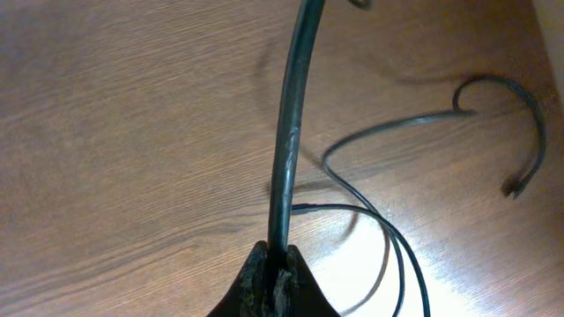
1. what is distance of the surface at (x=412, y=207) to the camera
33.3 cm
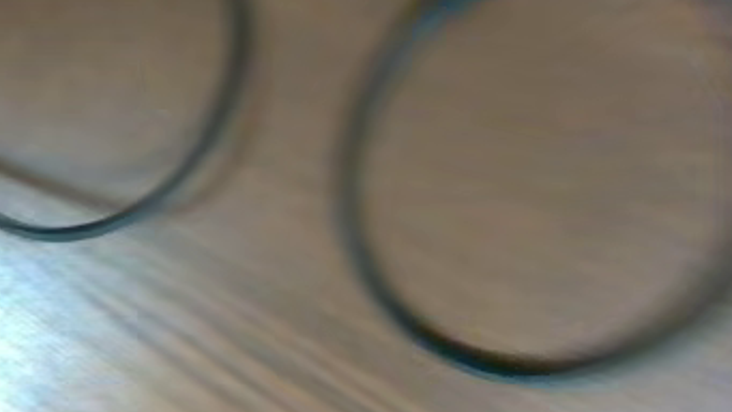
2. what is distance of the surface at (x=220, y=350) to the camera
26.0 cm
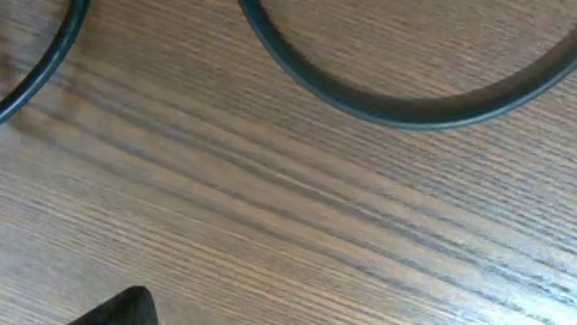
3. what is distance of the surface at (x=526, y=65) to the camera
16.5 cm
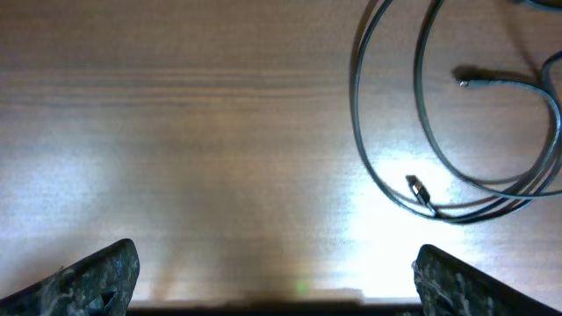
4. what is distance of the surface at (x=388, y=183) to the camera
33.1 cm
